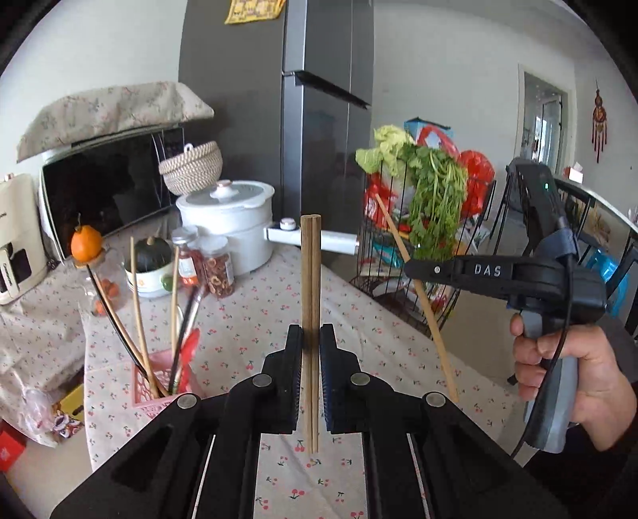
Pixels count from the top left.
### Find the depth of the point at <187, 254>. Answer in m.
The point at <187, 254> sits about 0.438 metres away.

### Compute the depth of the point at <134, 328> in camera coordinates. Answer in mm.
391 millimetres.

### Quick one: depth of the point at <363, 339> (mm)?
I'd say 416 millimetres.

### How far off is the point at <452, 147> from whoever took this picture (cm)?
That's 38.7 centimetres.

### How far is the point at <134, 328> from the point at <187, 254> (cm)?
Best guess: 19.4 centimetres.

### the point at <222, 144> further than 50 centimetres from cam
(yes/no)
yes

